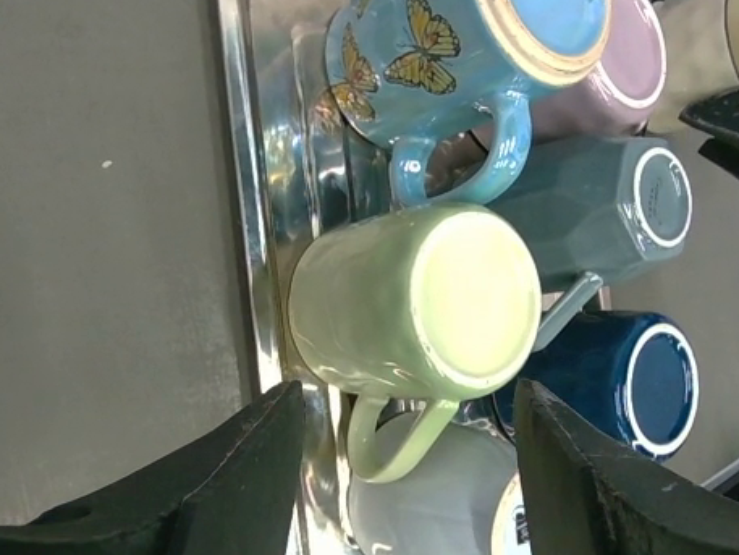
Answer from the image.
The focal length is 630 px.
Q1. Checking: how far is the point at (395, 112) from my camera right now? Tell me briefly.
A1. Estimated at 11.9 inches.

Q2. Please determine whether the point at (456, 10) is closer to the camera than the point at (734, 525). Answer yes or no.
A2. no

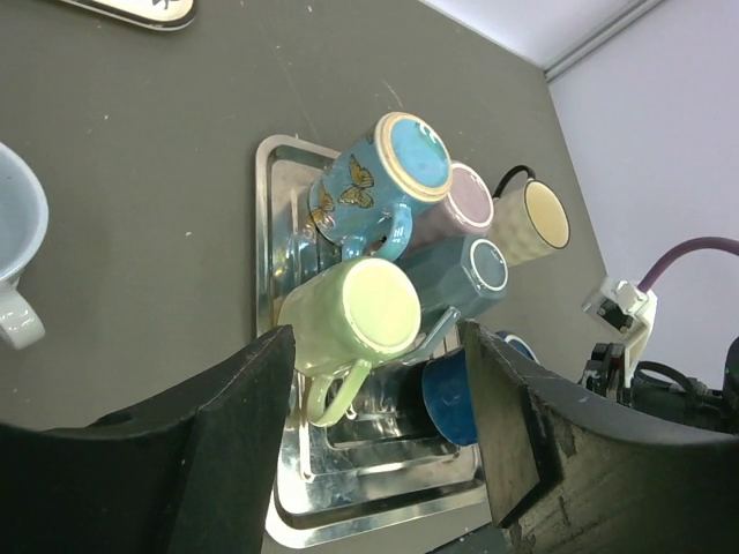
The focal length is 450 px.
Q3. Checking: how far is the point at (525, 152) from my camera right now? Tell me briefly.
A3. Estimated at 29.0 inches.

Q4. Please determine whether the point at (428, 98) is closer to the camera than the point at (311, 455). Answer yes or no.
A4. no

